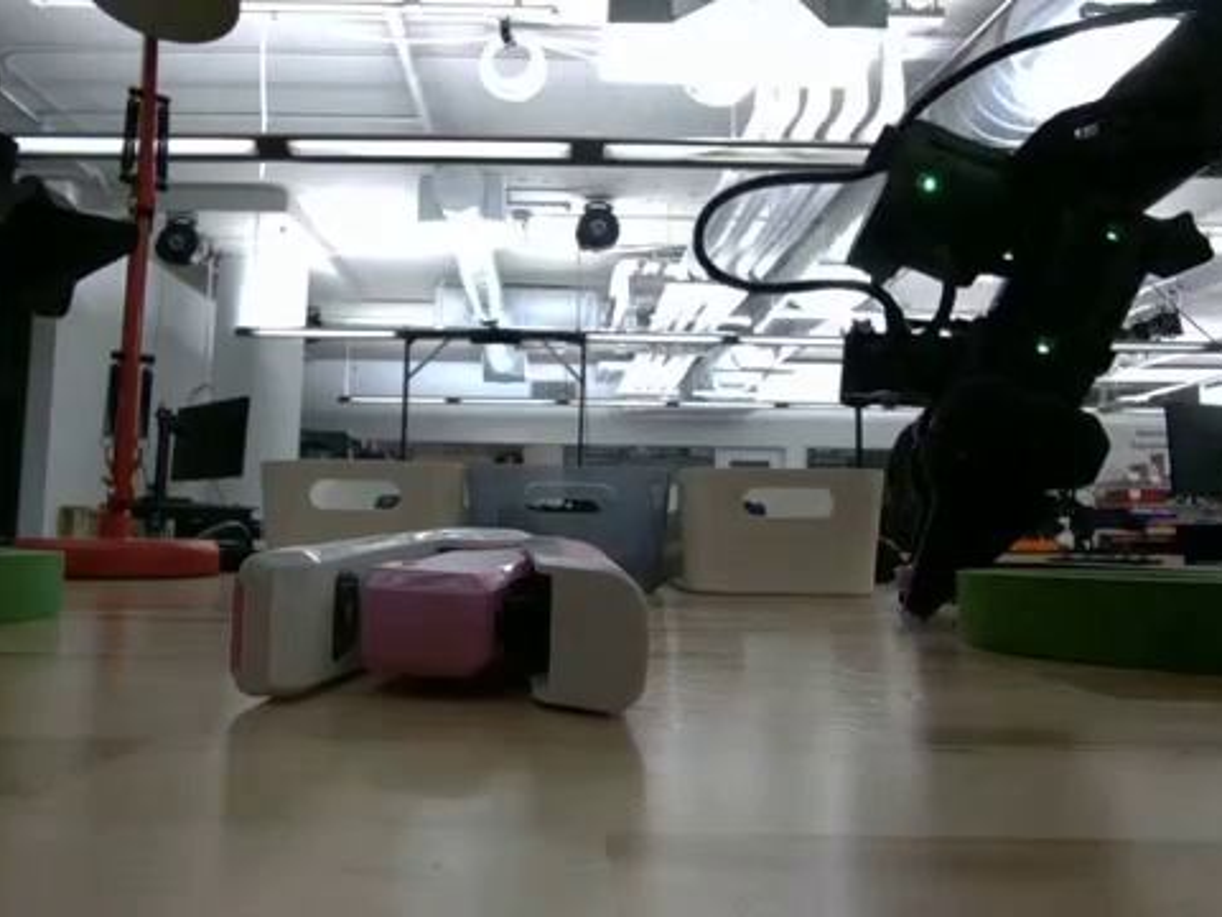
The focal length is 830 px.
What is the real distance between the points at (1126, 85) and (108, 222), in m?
0.478
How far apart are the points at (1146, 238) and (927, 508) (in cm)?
16.0
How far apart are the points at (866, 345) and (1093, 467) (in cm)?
11.2
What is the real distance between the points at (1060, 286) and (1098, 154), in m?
0.060
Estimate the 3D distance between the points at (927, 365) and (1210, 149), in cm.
15.2
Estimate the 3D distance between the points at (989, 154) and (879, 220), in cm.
6.6
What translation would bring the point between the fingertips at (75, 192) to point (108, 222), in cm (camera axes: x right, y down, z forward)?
-0.6, 0.2, 3.8
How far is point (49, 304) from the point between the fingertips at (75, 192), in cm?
9.7
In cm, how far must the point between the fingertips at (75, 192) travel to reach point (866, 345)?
36.1
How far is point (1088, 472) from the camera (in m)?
0.317
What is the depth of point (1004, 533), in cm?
36.6
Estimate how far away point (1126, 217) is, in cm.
37.9
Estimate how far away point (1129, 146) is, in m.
0.372
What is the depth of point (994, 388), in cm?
33.2
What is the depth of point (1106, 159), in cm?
37.5
